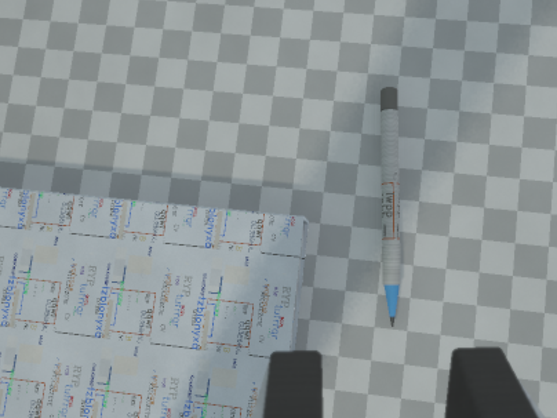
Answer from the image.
<question>teleop check: sideways distance from claw to the pen at (x=390, y=197)? I need it in centimeters. Answer in JSON. Use signs: + is right.</question>
<answer>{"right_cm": 3.4}</answer>
<question>lateral offset of the book at (x=79, y=345) from the gripper fingers? I need it in centimeters. Answer in JSON. Count right as positive.</question>
<answer>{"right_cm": -14.3}</answer>
<question>how far to strafe and how far to raise or lower to aim at the point at (x=390, y=95)
I need it in centimeters. Answer in JSON. Use signs: + is right and down.</question>
<answer>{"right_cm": 3.5, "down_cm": -0.2}</answer>
<question>Do you know how far the fingertips are from the point at (x=501, y=123)? I need it in centimeters. Answer in JSON.</question>
<answer>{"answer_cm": 26.6}</answer>
<question>The book at (x=79, y=345): how far in front of the fingers, along the direction the hand points? I need it in centimeters. Answer in JSON.</question>
<answer>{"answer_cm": 17.9}</answer>
<question>How much farther forward along the approach axis is the pen at (x=390, y=197) than the fingertips? I need it in centimeters. Answer in JSON.</question>
<answer>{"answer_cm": 21.9}</answer>
